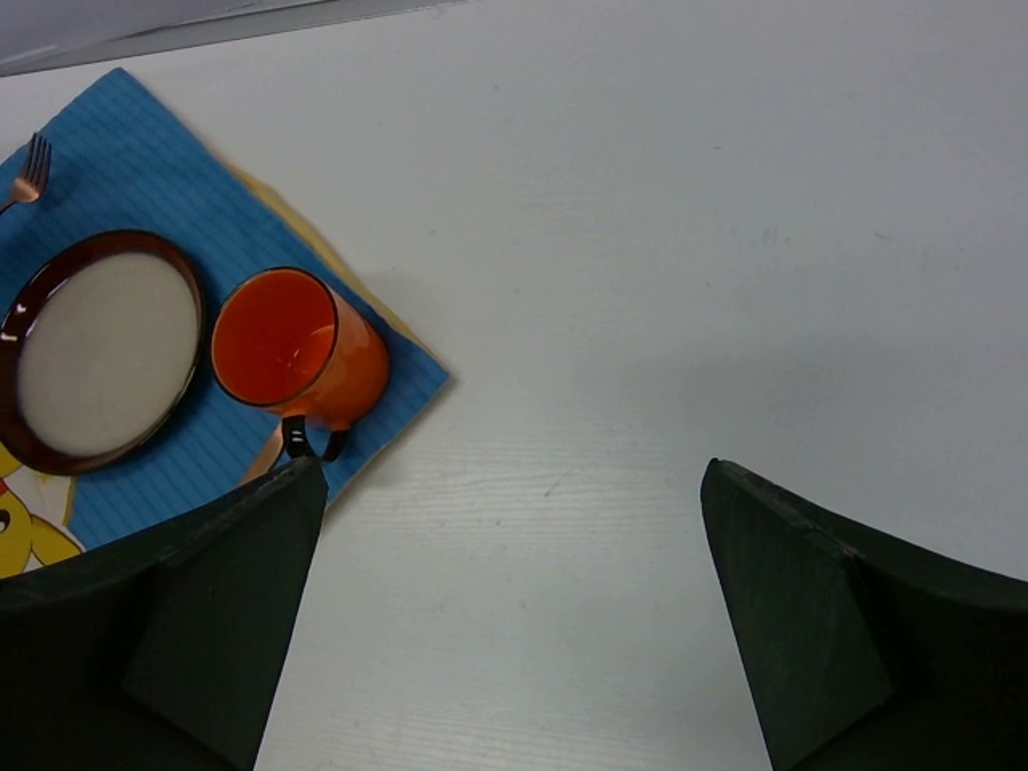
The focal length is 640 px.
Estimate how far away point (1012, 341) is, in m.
0.364
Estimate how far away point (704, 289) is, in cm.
41.3
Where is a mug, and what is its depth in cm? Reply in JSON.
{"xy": [294, 354], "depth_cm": 44.8}
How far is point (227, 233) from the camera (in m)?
0.503
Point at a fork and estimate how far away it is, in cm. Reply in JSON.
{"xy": [29, 183], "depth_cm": 53.5}
